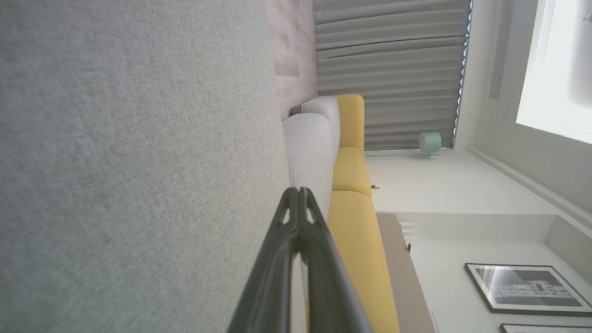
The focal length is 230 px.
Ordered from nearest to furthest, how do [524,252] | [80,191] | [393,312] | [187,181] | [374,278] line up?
1. [80,191]
2. [187,181]
3. [393,312]
4. [374,278]
5. [524,252]

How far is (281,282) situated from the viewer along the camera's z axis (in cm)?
6.2

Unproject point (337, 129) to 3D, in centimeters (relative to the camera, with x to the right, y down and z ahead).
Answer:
(41.4, -46.1, 223.9)

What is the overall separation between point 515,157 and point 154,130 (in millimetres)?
3434

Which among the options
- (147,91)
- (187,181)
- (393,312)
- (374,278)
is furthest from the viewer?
(374,278)

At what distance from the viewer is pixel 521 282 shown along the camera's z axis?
1433mm

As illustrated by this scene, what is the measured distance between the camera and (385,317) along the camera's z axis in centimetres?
81.0

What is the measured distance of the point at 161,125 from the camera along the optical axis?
0.473ft

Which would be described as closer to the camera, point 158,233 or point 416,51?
point 158,233

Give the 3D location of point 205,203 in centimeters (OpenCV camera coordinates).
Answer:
(-7.4, 2.3, 18.3)

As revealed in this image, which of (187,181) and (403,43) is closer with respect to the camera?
(187,181)

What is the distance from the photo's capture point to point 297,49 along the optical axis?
211.0 centimetres

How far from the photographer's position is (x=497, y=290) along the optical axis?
1.405 m

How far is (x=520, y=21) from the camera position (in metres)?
2.282

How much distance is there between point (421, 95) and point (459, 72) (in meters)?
0.533

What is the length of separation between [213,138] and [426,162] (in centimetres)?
330.7

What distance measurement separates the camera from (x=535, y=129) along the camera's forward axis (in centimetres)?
215.0

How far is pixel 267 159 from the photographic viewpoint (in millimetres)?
319

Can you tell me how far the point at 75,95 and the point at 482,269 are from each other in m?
2.187

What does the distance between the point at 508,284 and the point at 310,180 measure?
1.687 metres

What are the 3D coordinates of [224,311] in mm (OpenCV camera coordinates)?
(-67, 126, 205)

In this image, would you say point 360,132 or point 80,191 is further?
point 360,132

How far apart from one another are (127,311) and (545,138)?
3.166m
